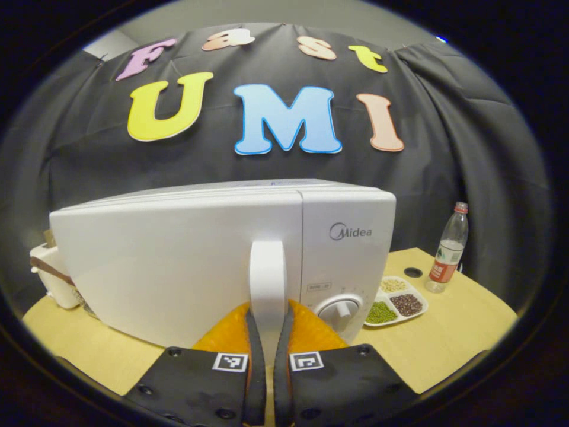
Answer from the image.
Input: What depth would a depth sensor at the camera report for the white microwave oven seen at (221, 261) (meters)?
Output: Roughly 0.125 meters.
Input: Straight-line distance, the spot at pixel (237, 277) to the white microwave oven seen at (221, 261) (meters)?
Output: Roughly 0.018 meters.
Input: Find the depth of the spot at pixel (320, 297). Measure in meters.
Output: Roughly 0.142 meters.
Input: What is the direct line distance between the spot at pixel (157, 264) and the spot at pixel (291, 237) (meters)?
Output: Roughly 0.108 meters.
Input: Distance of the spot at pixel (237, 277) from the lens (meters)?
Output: Roughly 0.129 meters.
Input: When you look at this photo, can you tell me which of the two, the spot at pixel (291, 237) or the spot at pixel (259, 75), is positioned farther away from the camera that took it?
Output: The spot at pixel (259, 75).
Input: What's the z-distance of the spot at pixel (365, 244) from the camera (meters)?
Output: Roughly 0.136 meters.
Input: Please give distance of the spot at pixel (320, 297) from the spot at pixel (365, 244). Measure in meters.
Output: Roughly 0.062 meters.
